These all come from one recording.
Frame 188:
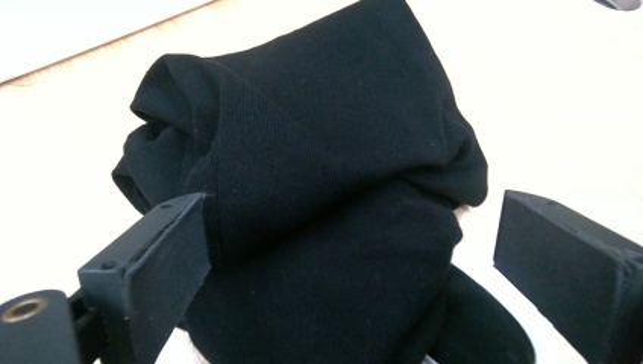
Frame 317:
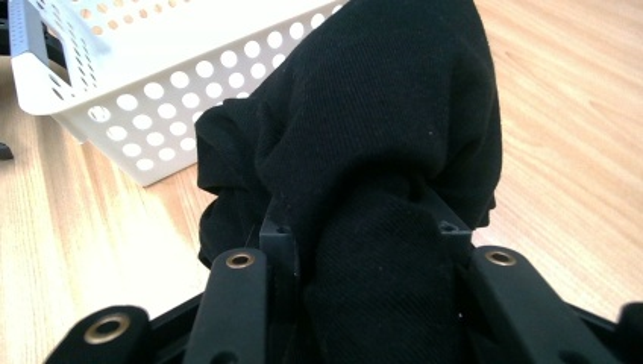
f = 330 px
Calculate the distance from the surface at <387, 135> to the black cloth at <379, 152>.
4mm.
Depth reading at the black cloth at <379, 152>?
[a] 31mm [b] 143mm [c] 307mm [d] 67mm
d
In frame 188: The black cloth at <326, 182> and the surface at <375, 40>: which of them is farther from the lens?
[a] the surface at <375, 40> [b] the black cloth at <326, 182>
a
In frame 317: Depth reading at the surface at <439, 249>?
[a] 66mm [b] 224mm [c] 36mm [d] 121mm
a
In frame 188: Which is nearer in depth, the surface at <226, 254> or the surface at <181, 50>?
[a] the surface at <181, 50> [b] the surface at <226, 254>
b
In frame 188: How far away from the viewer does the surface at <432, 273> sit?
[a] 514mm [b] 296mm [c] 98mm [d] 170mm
c
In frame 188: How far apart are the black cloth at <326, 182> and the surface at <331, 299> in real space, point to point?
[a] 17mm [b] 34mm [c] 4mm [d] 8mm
b
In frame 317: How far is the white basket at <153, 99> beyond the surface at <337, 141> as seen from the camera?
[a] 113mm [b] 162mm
a
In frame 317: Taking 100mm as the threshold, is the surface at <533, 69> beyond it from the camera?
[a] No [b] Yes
b
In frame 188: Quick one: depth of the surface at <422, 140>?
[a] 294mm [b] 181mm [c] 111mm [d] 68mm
c
